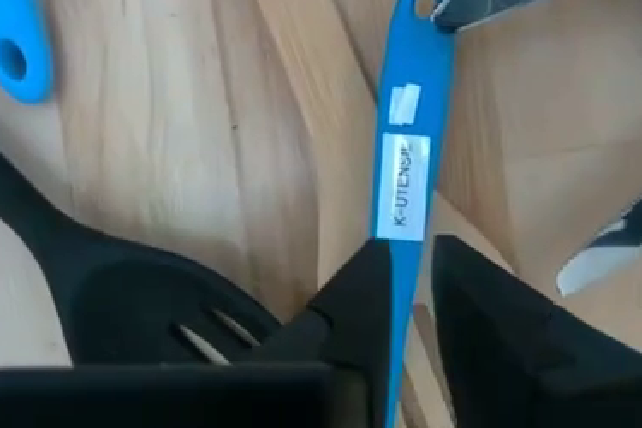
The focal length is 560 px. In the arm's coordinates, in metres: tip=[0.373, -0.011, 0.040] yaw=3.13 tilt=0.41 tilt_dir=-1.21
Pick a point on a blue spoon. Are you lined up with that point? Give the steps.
Blue spoon: pixel (401, 187)
Going straight down, the gripper lands at: (428, 238)
Error right in the picture ≈ -0.006 m
Error up in the picture ≈ 0.014 m
Picture right, in the arm's axes = (cos(yaw), sin(yaw)) = (cos(3.13), sin(3.13)) = (-1.000, 0.012)
Picture up, in the arm's axes = (-sin(yaw), cos(yaw)) = (-0.012, -1.000)
Move = error right · picture right + error up · picture up = -0.006 · (-1.000, 0.012) + 0.014 · (-0.012, -1.000) = (0.006, -0.014) m
Target = tip + move = (0.373, -0.011) + (0.006, -0.014) = (0.379, -0.025) m
Length of the move = √(0.006² + (-0.014)²) = 0.015 m
Lined up (within 0.02 m)? 0.015 < 0.02, so yes
